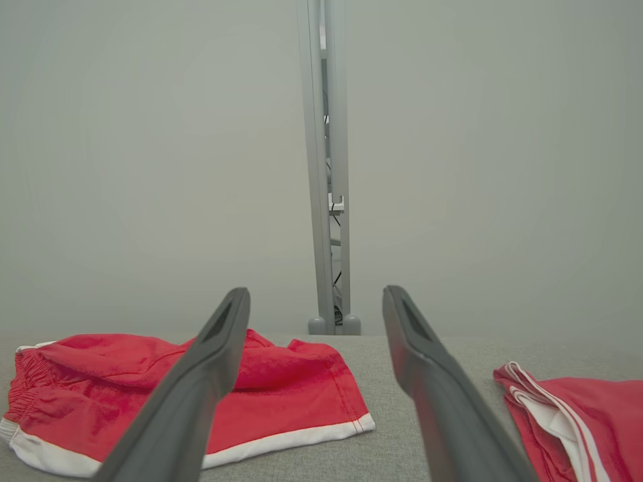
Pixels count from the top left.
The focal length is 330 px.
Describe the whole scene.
A grey fabric-like surface holds a red cloth item with white trim on the left, and a folded red and white cloth is partly in view on the right. Two grey gripper fingers reach in from the bottom of the photo. Behind the surface are a plain pale grey-green background and grey metal uprights with some cables between them.
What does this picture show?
It shows two grey gripper fingers over a grey surface with red and white cloth items on the left and right, in front of a pale background with grey metal uprights.
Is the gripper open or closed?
The gripper is open.
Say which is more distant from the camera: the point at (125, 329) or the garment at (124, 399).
point at (125, 329)
